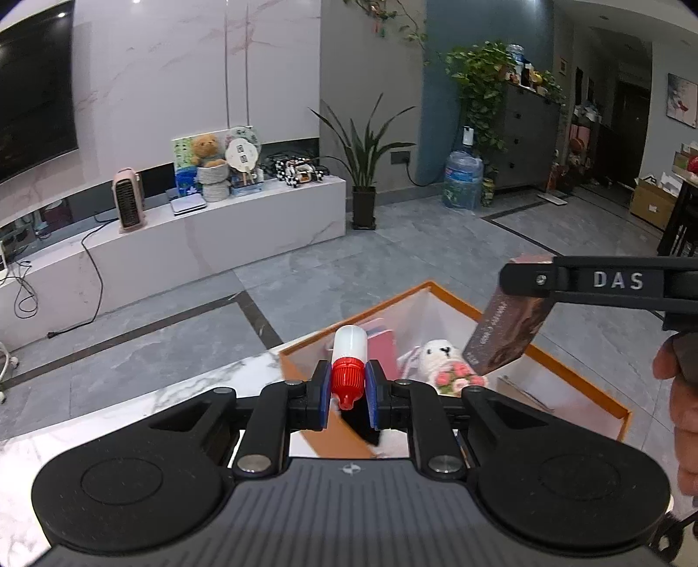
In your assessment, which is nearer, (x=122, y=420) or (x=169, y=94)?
(x=122, y=420)

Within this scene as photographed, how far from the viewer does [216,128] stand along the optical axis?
1.28 m

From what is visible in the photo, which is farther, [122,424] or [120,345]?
[120,345]

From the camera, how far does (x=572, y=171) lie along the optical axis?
341.5 cm

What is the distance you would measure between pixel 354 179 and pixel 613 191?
4.45 metres

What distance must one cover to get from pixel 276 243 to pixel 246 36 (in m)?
1.04

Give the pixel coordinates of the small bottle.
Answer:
(348, 354)

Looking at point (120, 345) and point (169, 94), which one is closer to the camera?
point (120, 345)

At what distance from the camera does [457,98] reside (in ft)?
6.56

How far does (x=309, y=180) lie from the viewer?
1500 millimetres

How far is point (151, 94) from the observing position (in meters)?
1.02

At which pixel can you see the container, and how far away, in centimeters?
[580, 386], 25.9 centimeters

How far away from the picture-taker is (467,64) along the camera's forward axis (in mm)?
1724

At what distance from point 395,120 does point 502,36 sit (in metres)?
1.48

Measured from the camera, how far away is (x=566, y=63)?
264.5cm

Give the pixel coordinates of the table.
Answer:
[181, 395]

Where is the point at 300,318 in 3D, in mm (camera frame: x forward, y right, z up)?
(1148, -180, -94)

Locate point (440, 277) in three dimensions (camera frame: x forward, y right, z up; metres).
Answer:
(1.394, 0.394, 0.063)

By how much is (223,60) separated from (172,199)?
0.70 m

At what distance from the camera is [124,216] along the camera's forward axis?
101.2 cm
